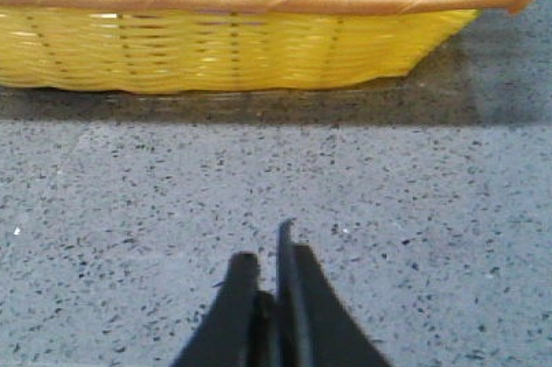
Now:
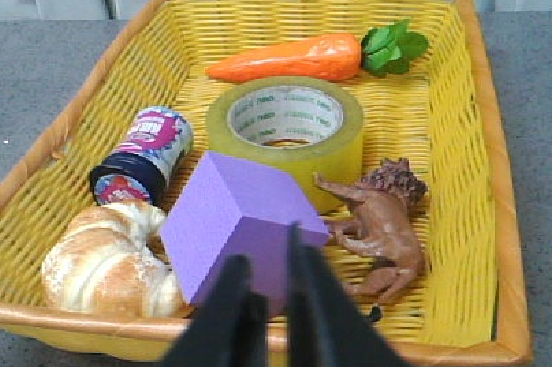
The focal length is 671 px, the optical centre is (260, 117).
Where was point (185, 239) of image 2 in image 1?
out of view
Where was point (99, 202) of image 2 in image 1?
out of view
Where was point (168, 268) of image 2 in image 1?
out of view
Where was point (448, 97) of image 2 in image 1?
out of view
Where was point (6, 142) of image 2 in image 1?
out of view
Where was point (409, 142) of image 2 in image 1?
out of view
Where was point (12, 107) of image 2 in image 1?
out of view
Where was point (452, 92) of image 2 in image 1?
out of view
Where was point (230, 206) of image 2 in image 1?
out of view
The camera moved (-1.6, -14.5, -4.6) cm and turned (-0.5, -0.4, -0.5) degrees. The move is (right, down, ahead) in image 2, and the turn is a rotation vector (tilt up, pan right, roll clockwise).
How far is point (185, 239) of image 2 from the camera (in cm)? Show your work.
Match in image 1: out of view, so can't triangulate
Estimated depth ~ 36.1 cm
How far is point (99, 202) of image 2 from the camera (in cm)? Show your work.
Match in image 1: out of view, so can't triangulate
Estimated depth ~ 44.9 cm
